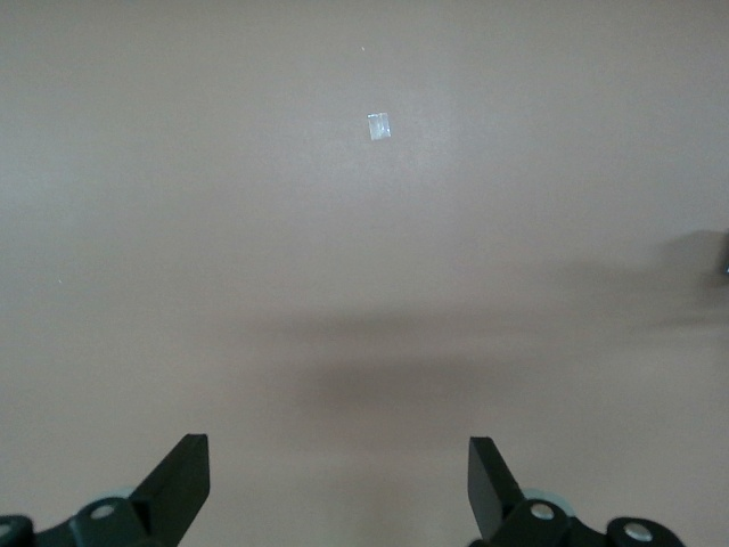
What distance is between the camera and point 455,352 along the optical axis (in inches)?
23.03

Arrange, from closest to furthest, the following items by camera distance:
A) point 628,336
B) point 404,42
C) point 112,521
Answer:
point 112,521 < point 404,42 < point 628,336

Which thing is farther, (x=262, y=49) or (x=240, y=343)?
(x=240, y=343)

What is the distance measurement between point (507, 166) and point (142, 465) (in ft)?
2.138

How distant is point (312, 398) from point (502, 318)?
0.909 feet

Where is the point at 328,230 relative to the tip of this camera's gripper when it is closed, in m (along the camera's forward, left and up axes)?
(0.401, 0.040, 0.123)

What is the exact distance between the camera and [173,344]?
0.603m

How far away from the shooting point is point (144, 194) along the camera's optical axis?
1.866 ft

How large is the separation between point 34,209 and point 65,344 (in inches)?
7.40

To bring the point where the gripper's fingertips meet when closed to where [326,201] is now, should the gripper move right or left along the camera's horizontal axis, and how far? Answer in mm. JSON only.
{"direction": "left", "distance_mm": 42}

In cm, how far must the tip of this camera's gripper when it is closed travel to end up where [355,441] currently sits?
47.9

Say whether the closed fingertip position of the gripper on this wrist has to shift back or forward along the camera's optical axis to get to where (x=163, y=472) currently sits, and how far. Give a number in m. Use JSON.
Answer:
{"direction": "back", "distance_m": 0.041}

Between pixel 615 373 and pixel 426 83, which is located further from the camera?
pixel 615 373

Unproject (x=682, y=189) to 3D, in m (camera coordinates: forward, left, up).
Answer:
(0.535, -0.385, 0.109)

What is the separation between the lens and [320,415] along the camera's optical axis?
610mm

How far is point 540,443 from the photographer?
0.600m

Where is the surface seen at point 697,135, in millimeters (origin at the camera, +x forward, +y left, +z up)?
(523, -394, 171)

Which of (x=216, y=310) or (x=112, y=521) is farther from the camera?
(x=216, y=310)

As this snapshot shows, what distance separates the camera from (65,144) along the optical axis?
0.562 meters

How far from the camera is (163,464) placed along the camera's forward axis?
0.420 ft

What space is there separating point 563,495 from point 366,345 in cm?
34.9

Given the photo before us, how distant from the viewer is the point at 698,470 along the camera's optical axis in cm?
59.6

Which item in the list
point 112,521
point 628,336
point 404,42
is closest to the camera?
point 112,521

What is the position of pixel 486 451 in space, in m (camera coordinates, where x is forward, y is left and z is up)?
(0.135, -0.036, -0.053)

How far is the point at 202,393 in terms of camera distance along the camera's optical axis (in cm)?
61.3

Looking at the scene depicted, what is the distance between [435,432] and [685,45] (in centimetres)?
56.3

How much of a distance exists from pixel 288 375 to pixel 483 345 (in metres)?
0.265
